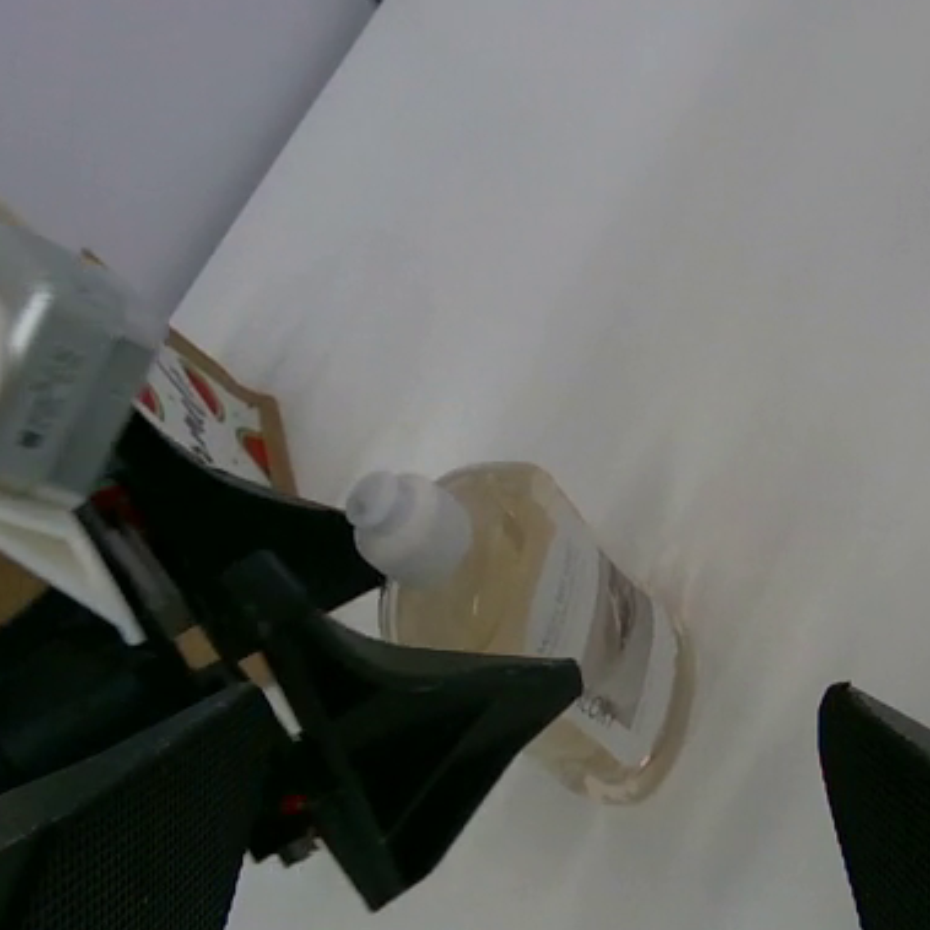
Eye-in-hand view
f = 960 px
* **fingertips to the white bottle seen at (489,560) along approach axis:** 11.0 cm
* **the white bottle L/R of the gripper:** left
